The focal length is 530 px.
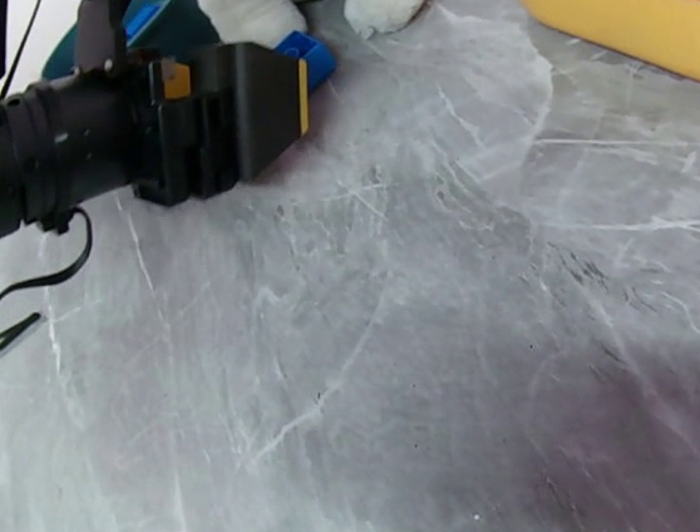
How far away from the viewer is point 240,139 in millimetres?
214

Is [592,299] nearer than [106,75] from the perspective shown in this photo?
Yes

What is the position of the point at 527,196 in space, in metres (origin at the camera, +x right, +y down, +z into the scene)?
(0.067, -0.027, 0.193)

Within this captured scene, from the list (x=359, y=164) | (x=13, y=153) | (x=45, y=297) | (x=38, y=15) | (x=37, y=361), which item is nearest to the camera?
(x=13, y=153)

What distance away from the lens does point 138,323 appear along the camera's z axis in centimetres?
27.8

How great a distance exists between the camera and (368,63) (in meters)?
0.27

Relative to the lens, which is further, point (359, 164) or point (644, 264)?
point (359, 164)

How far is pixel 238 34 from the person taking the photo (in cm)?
28.9

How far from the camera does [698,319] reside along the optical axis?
0.14m

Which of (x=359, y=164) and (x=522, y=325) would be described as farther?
(x=359, y=164)

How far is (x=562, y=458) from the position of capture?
14.9 centimetres

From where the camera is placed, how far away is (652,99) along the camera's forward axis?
7.21 inches

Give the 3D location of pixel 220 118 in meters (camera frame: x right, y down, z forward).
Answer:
(-0.054, -0.060, 0.205)

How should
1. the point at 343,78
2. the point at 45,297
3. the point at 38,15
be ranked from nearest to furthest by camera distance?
1. the point at 343,78
2. the point at 45,297
3. the point at 38,15

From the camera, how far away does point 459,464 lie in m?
0.16

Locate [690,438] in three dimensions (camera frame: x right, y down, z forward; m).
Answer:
(0.103, 0.052, 0.130)

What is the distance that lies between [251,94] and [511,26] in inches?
5.20

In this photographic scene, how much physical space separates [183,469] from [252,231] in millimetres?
118

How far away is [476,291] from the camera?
18.8 centimetres

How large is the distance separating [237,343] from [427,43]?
177 mm

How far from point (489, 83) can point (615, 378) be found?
14.3cm

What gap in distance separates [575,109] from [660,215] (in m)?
0.06

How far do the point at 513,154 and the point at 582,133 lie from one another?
3.0 centimetres
